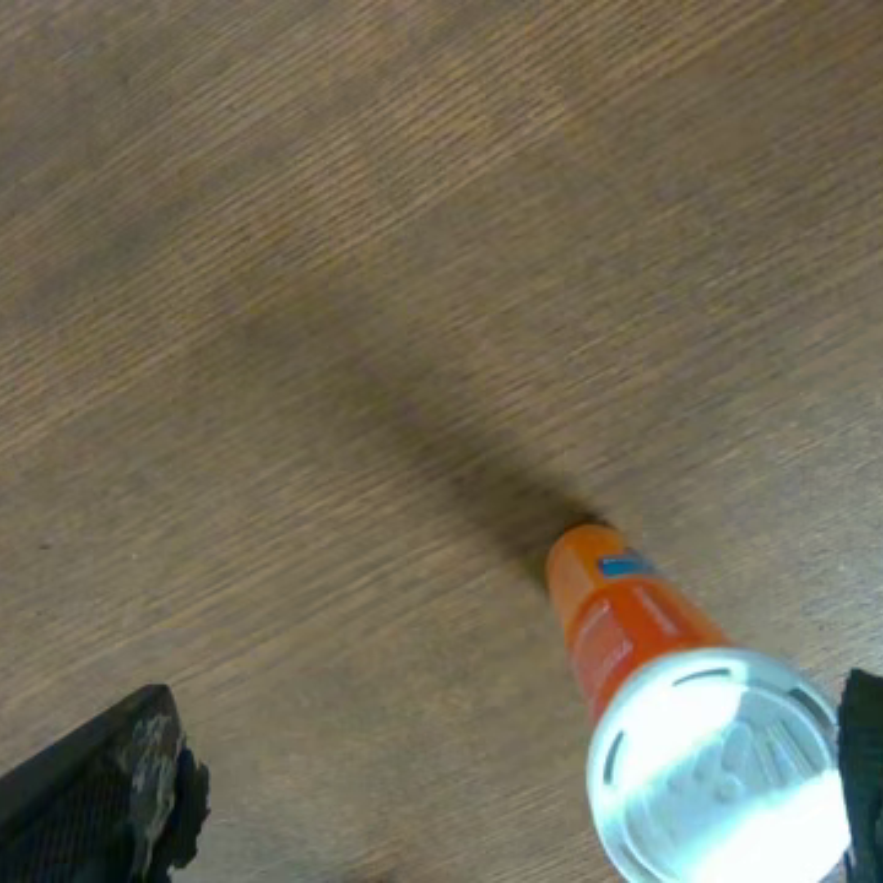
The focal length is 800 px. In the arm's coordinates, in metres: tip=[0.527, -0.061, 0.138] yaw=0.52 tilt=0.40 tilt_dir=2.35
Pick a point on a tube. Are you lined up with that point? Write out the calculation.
Tube: at (668, 688)
Going straight down, the gripper lands at: (531, 536)
Offset right in the image ≈ 0.023 m
Offset up in the image ≈ 0.003 m
Image right, in the arm's axes = (cos(yaw), sin(yaw)) = (cos(0.52), sin(0.52)) = (0.868, 0.497)
Image up, in the arm's axes = (-sin(yaw), cos(yaw)) = (-0.497, 0.868)
Move = offset right × image right + offset up × image up = 0.023 × (0.868, 0.497) + 0.003 × (-0.497, 0.868) = (0.018, 0.014) m
Goal = tip + move = (0.527, -0.061) + (0.018, 0.014) = (0.545, -0.047) m
Distance to move = √(0.018² + 0.014²) = 0.023 m
Lined up (within 0.02 m)? 0.023 ≥ 0.02, so no
